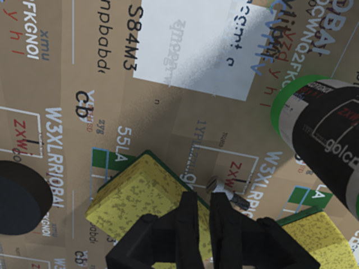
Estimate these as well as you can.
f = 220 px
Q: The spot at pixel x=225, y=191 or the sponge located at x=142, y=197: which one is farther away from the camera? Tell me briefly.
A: Farther: the spot at pixel x=225, y=191
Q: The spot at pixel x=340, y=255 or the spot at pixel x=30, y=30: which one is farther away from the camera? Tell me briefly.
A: Farther: the spot at pixel x=340, y=255
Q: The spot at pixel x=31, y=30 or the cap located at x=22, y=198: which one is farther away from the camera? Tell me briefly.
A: Farther: the cap located at x=22, y=198
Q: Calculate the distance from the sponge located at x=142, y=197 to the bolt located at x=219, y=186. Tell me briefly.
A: Close to 2.2 inches.
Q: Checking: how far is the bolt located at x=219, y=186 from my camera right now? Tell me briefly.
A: It's roughly 6.2 inches from the lens.
